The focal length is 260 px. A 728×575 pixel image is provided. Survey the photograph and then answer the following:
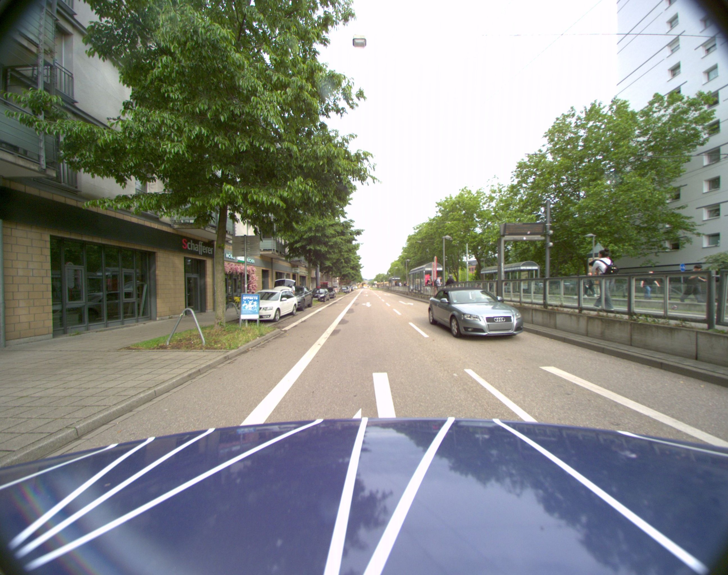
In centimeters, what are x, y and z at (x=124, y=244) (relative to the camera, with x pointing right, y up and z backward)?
(-878, 168, -929)

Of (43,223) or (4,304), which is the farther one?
(43,223)

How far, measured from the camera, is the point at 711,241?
84.5 feet

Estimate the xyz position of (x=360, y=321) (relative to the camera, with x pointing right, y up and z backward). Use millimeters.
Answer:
(-248, -1490, -12278)

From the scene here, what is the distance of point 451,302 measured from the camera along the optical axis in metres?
9.06

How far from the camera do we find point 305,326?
449 inches

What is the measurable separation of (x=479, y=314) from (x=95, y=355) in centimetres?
969

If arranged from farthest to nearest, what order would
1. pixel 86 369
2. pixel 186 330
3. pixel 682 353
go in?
1. pixel 186 330
2. pixel 86 369
3. pixel 682 353

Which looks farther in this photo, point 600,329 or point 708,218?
point 708,218

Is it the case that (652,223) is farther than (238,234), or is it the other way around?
(652,223)

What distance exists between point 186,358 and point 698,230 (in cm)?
4433

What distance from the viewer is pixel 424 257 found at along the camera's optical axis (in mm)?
67825

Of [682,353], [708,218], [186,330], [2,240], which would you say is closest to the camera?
[682,353]

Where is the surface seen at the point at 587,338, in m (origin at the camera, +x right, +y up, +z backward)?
(5.28, -1.14, -6.07)

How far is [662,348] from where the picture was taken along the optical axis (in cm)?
454

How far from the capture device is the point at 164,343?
23.6 feet

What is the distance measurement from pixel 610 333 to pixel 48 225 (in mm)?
14462

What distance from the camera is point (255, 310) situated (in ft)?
29.8

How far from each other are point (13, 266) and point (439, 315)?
11.7m

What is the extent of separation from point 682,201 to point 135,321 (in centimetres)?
4830

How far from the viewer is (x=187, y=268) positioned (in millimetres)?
15103

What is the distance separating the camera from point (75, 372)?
197 inches

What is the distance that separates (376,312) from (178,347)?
10.4m
